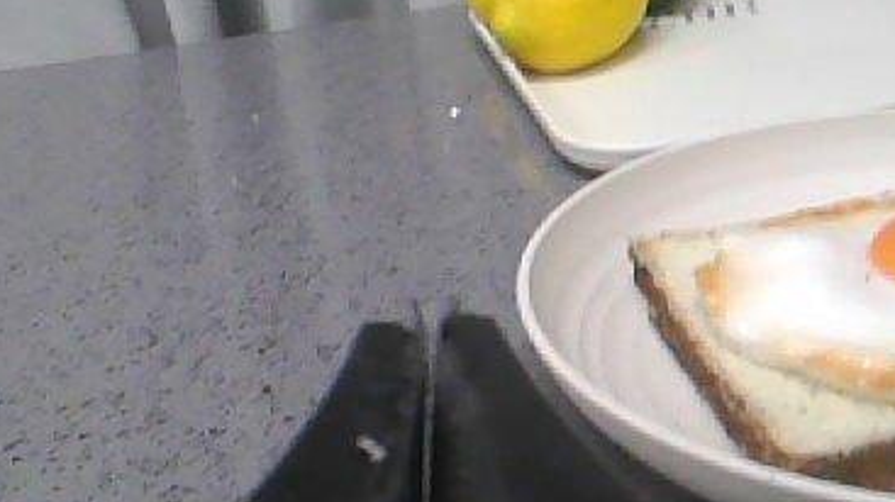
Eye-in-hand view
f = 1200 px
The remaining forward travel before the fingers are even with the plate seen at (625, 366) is 169 millimeters.
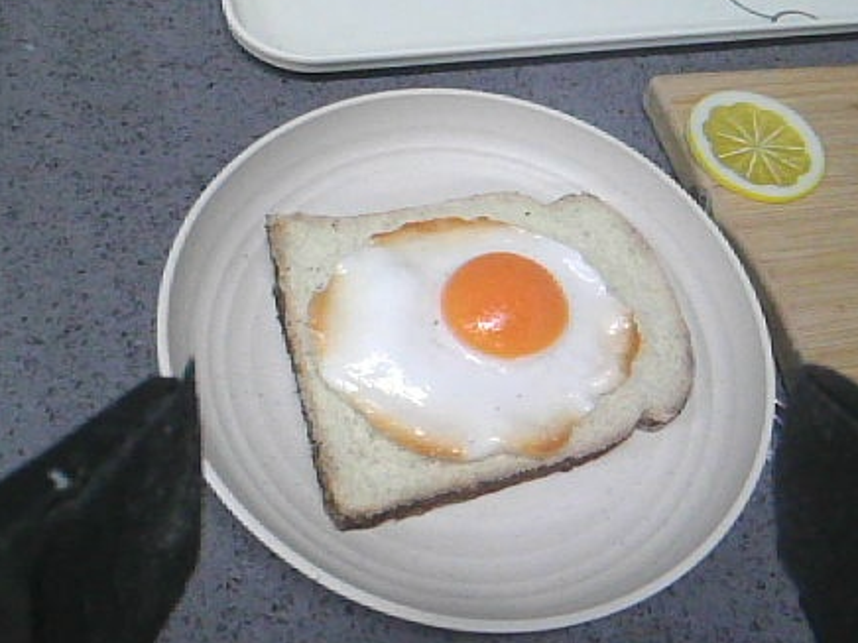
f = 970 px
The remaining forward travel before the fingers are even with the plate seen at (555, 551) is 141 millimeters.
